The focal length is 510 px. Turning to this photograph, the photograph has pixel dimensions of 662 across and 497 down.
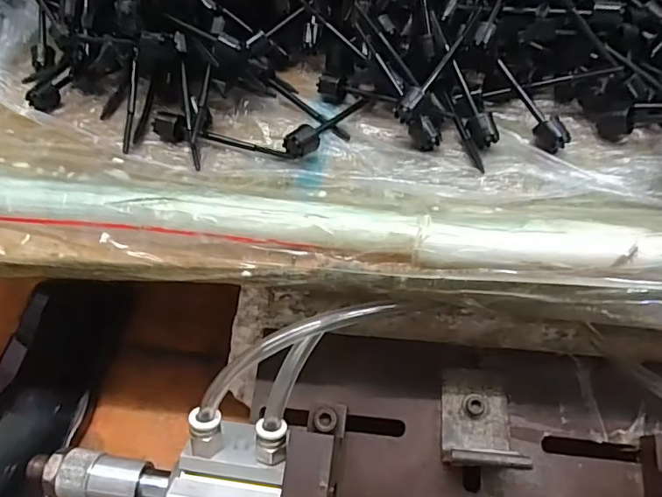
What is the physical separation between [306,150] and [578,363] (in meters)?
0.19

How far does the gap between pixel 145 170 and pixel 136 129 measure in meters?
0.04

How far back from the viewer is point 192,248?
0.25 meters

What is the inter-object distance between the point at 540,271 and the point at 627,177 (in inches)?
3.39

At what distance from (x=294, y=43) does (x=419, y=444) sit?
0.854ft

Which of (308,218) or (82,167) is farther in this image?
(82,167)

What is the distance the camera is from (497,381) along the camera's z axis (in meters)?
0.29

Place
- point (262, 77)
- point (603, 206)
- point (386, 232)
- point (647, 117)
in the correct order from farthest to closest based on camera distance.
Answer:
point (262, 77) > point (647, 117) > point (603, 206) > point (386, 232)

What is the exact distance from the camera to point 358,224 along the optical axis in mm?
232

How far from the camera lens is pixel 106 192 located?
261mm

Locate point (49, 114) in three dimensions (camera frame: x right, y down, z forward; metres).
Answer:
(-0.179, -0.085, 0.327)

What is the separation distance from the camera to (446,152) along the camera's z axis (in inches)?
11.36

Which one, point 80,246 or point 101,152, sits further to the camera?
point 101,152

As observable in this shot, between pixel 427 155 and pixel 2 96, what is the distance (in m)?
0.27

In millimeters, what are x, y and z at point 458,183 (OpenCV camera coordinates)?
(66, -34, 267)

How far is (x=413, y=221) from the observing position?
23.1 cm

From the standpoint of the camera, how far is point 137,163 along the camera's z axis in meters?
0.29

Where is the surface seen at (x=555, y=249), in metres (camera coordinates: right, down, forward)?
(0.097, 0.001, 0.222)

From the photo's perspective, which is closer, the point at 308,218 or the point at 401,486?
the point at 308,218

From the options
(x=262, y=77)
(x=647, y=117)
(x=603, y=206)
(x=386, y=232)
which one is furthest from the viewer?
(x=262, y=77)

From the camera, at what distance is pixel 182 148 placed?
0.30 m

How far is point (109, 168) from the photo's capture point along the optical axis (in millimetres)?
286

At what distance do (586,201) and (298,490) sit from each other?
19.2 centimetres
